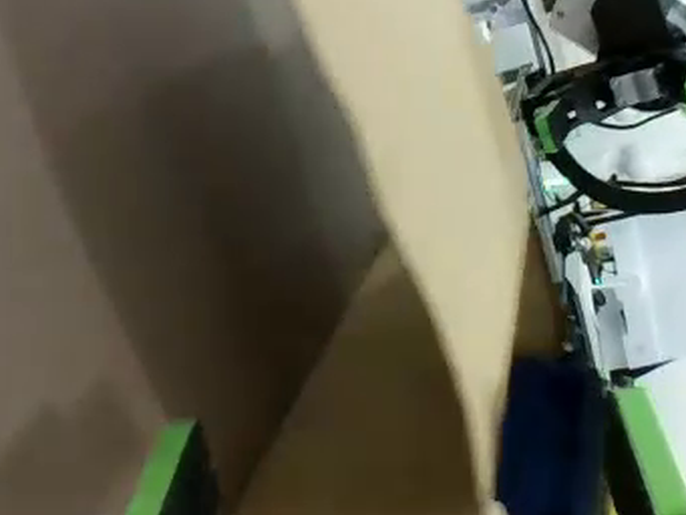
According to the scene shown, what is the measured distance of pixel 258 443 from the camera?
0.239 meters

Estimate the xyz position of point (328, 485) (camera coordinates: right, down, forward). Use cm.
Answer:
(-0.5, 6.8, 21.2)

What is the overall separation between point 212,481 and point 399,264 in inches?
8.63

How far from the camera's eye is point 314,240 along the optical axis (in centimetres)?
31.4

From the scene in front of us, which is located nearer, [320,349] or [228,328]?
[228,328]

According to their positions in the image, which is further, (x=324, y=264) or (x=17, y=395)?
(x=324, y=264)

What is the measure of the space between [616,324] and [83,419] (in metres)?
2.621

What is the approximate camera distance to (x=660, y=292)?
8.221 ft

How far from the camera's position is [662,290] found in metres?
2.505

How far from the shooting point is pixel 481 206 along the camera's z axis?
0.793ft

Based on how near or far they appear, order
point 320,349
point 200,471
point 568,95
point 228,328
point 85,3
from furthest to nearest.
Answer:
point 568,95, point 320,349, point 228,328, point 85,3, point 200,471

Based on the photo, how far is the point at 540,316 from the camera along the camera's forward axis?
402 mm

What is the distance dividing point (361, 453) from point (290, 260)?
0.308ft

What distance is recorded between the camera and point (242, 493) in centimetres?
22.2

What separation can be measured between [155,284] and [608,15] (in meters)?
0.396

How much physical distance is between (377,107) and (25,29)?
9.4 centimetres

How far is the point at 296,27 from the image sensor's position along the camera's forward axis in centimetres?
34.0

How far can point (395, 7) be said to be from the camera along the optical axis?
0.210 meters

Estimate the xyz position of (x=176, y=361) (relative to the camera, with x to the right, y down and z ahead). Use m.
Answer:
(-0.049, 0.030, 0.208)

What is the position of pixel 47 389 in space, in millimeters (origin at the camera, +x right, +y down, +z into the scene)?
(-68, 31, 158)

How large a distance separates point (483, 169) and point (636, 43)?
267 mm

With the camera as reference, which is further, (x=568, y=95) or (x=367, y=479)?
(x=568, y=95)

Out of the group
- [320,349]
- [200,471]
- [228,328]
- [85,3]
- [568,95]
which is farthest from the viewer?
[568,95]
